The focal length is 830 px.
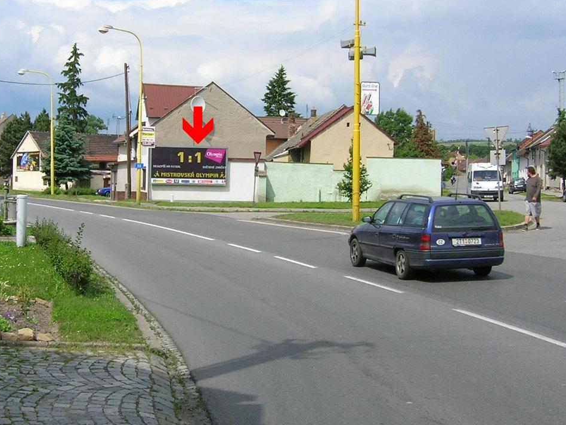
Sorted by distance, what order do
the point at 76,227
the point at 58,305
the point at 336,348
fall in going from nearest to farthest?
the point at 336,348, the point at 58,305, the point at 76,227

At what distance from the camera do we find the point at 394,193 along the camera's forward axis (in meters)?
53.5

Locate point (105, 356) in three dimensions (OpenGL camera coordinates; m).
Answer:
(-1.86, -1.50, -8.68)

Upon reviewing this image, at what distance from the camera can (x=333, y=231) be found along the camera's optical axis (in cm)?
2729

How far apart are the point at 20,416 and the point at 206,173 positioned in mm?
47367

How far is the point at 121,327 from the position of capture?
1002 centimetres

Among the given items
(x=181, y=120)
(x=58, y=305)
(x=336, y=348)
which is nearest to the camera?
(x=336, y=348)

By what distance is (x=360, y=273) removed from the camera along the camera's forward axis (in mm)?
16338

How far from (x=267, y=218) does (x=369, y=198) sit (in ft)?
66.1

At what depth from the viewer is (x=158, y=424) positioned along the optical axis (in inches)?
248

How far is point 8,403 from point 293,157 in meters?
61.9

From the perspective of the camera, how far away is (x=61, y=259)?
12.7m

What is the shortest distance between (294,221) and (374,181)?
75.3ft

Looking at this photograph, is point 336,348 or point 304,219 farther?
point 304,219

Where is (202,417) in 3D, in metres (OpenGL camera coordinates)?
(-0.67, -1.70, -6.96)

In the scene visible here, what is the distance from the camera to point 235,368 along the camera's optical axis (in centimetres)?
854

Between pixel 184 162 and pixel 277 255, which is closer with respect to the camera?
pixel 277 255

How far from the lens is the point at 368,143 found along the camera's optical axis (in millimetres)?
64577

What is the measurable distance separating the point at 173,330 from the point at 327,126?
52.6 m

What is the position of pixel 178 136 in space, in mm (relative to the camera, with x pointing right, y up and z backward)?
(-7612, 5473, -60067)

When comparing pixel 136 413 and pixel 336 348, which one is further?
pixel 336 348

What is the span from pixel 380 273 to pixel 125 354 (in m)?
8.51

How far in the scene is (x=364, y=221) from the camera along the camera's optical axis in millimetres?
17875
